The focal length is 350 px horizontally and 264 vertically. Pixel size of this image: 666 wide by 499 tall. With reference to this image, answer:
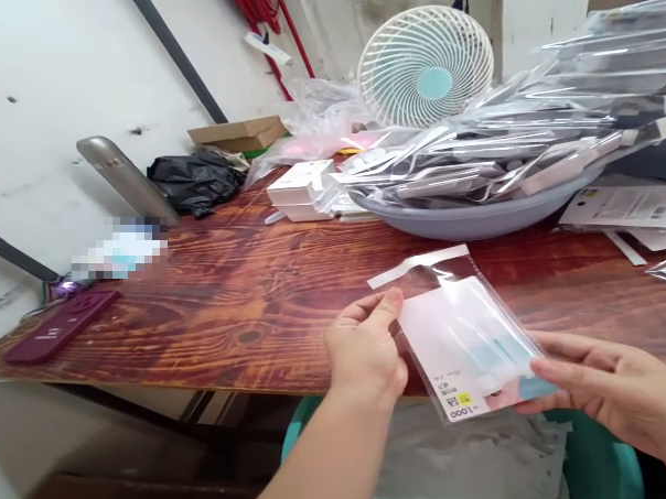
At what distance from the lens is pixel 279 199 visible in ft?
2.18

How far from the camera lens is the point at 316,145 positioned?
3.118 ft

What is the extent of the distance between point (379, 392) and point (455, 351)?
0.241ft

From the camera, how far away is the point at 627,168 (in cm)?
44.3

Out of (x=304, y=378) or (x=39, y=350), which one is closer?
(x=304, y=378)

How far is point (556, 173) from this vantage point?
1.083ft

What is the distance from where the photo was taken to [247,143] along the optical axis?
0.99 m

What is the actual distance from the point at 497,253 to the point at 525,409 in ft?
0.88

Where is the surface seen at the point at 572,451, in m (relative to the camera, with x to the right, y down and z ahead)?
(0.242, 0.271, 0.298)

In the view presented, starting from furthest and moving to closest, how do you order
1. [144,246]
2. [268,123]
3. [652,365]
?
1. [268,123]
2. [144,246]
3. [652,365]

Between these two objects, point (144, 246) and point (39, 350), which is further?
point (144, 246)

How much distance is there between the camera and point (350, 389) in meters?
0.24

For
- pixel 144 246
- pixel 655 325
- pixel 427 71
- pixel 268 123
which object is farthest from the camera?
pixel 268 123

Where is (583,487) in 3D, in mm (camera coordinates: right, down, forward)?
(234, 297, 271)

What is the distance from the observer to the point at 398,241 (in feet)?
1.74

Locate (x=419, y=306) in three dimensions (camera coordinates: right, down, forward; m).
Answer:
(0.077, 0.067, 0.292)

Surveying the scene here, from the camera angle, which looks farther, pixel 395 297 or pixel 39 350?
pixel 39 350

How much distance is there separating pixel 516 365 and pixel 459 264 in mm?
119

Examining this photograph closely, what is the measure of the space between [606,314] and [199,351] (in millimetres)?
462

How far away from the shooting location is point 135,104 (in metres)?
0.94

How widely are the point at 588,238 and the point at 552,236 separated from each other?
0.04 m

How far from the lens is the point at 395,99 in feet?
1.89

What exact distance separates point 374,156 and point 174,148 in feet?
2.37
